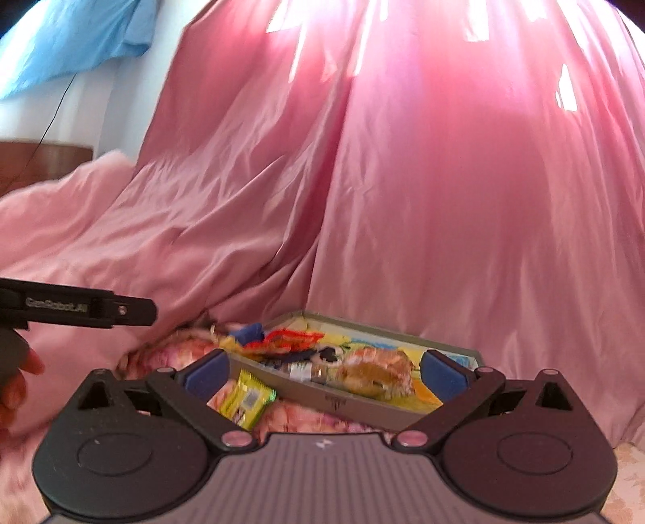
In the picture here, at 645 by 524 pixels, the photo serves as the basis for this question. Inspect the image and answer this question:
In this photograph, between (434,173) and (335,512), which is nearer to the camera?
(335,512)

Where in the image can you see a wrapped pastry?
(377,373)

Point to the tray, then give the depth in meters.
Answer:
[355,405], 0.291 meters

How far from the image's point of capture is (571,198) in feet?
1.331

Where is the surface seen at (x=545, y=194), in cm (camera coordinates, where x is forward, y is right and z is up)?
(45.2, 43.1, 16.9)

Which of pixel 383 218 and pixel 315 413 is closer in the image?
pixel 315 413

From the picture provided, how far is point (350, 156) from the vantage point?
48.8 cm

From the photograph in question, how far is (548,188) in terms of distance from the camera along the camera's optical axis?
44.8 centimetres

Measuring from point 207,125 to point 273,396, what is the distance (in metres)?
0.692

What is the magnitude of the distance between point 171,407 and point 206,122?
31.41 inches

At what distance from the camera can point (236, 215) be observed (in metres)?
0.563

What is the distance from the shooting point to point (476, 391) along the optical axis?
0.073 metres

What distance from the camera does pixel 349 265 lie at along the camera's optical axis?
20.80 inches

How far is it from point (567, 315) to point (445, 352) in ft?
0.851

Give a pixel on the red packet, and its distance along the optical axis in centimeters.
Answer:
[290,337], 45.5 centimeters

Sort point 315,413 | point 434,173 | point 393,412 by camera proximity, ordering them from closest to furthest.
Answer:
point 393,412 < point 315,413 < point 434,173

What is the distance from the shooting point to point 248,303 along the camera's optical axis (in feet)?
1.628

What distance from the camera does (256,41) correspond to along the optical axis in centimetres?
62.3

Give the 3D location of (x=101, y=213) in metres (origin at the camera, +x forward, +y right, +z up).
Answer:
(0.546, -0.529, 0.159)

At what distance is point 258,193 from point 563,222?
24.36 inches
